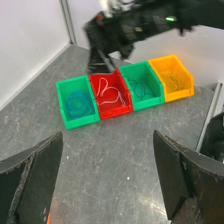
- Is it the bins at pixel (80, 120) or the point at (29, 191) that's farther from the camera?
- the bins at pixel (80, 120)
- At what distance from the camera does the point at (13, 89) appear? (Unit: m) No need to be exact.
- approximately 0.76 meters
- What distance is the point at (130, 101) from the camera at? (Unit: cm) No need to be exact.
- approximately 64 centimeters
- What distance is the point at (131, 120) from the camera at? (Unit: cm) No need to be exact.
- approximately 66 centimeters
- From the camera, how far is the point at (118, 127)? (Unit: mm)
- approximately 647 millimeters
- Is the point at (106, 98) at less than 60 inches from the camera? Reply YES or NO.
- YES
